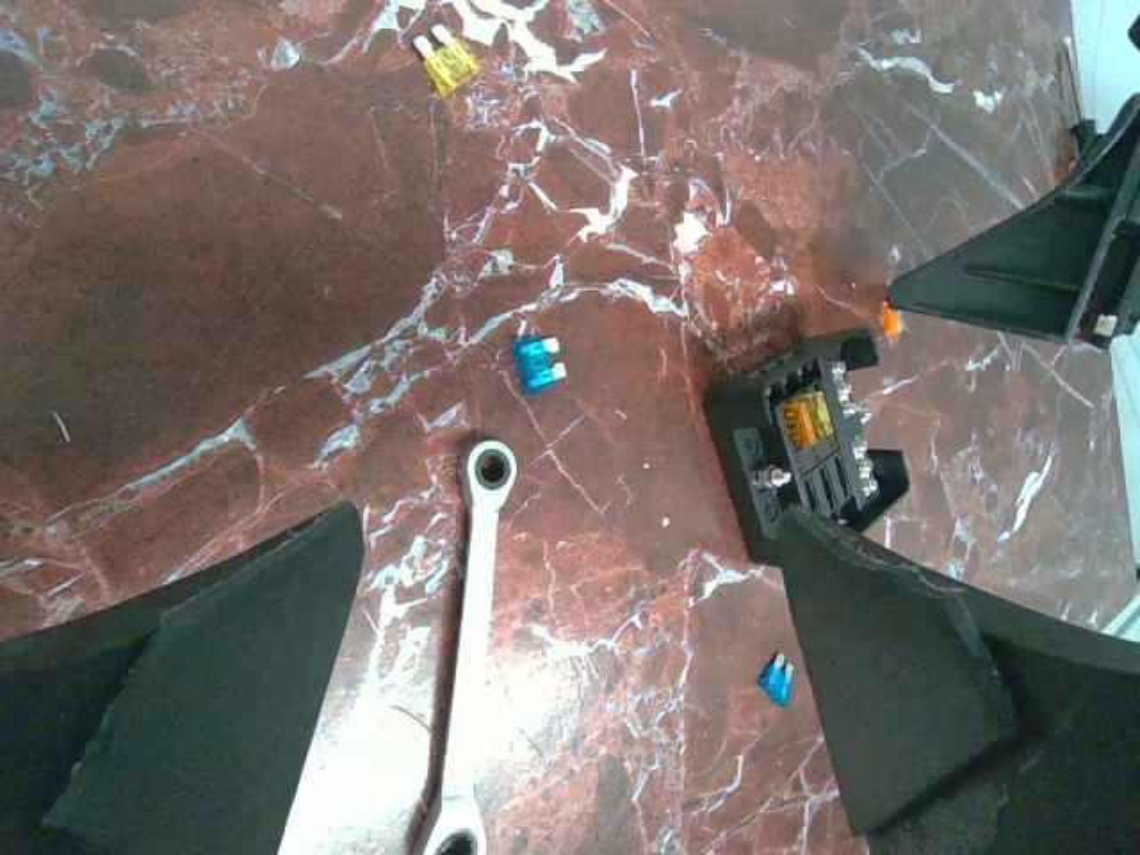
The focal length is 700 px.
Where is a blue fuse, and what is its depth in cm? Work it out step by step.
Position in the image: (540, 373)
Endpoints: (532, 336), (546, 386)
Span in pixels = √((546 - 532)² + (386 - 336)²) = 52 px
True span ≈ 1.8 cm
Depth = focal length · true span / span in pixels = 700 · 1.8 / 52 = 24.2 cm
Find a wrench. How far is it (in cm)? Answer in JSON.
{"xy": [453, 829], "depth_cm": 21.0}
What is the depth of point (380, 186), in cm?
21.5
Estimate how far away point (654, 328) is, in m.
0.281
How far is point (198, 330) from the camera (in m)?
0.183
